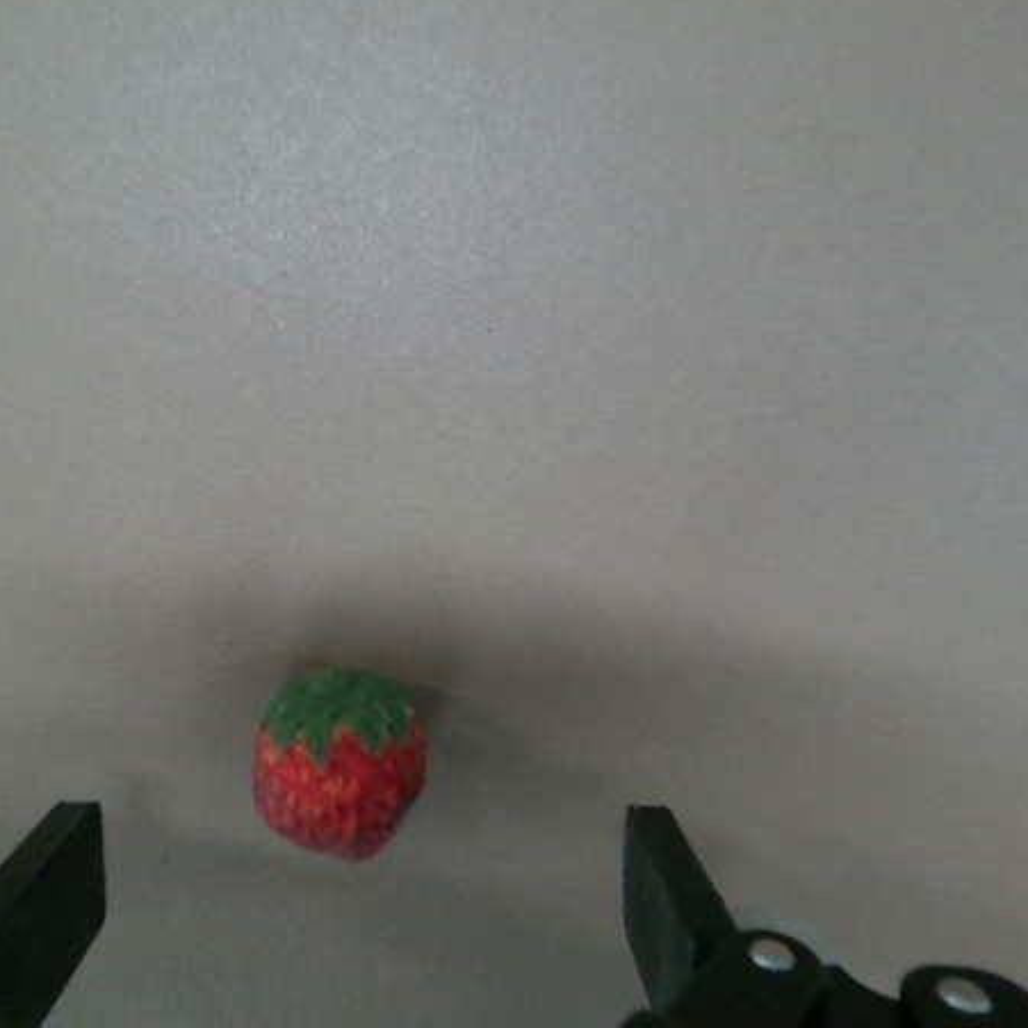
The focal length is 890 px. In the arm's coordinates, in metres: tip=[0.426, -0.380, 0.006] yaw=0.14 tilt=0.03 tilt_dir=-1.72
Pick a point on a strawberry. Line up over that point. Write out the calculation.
Strawberry: at (340, 737)
Spot straight below the gripper: (366, 824)
Gap right in the image ≈ -0.004 m
Gap up in the image ≈ 0.022 m
Image right, in the arm's axes = (cos(yaw), sin(yaw)) = (cos(0.14), sin(0.14)) = (0.990, 0.140)
Image up, in the arm's axes = (-sin(yaw), cos(yaw)) = (-0.140, 0.990)
Move = gap right * image right + gap up * image up = -0.004 * (0.990, 0.140) + 0.022 * (-0.140, 0.990) = (-0.007, 0.021) m
Target = tip + move = (0.426, -0.380) + (-0.007, 0.021) = (0.419, -0.359) m
Length of the move = sqrt((-0.007)^2 + 0.021^2) = 0.022 m
Lined up before the move (within 0.02 m)? 0.022 >= 0.02, so no
